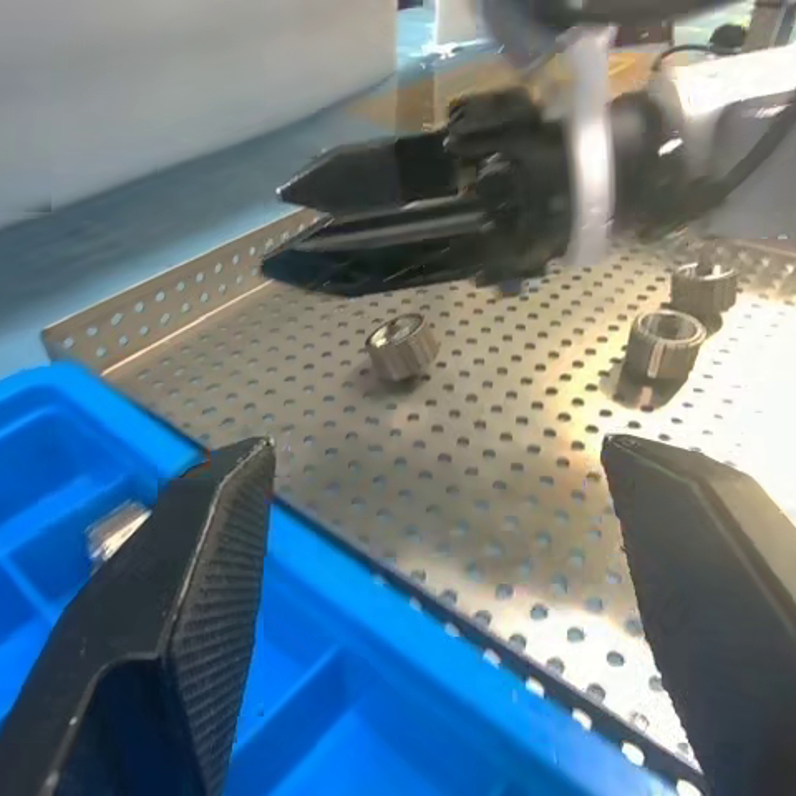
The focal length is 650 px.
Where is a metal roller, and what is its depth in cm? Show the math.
Pixel: (403, 347)
Endpoints: (374, 364), (432, 335)
Size in pixels = sqrt((432 - 374)^2 + (364 - 335)^2) = 65 px
Real size ≈ 3.4 cm
Depth = focal length * real size / size in pixels = 650 * 3.4 / 65 = 34.0 cm
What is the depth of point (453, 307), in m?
0.41
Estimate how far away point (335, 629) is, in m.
0.19
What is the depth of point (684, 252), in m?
0.45
